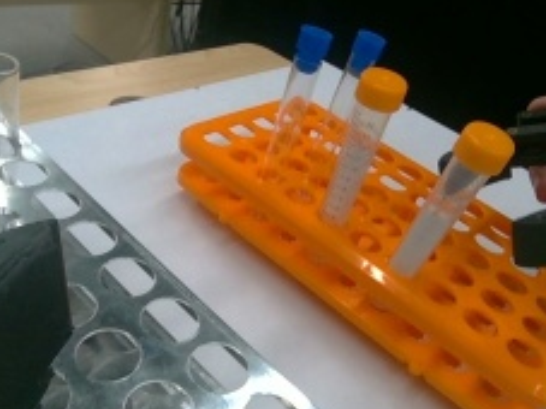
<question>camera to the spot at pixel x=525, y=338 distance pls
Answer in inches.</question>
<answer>approx. 9.4 inches</answer>
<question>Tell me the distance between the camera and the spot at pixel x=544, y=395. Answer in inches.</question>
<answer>approx. 8.5 inches</answer>
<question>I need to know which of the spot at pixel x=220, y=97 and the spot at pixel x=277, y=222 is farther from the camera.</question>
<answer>the spot at pixel x=220, y=97</answer>
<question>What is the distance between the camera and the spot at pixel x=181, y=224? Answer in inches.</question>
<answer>approx. 12.7 inches</answer>
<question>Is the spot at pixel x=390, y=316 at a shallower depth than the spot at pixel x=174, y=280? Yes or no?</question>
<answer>no</answer>
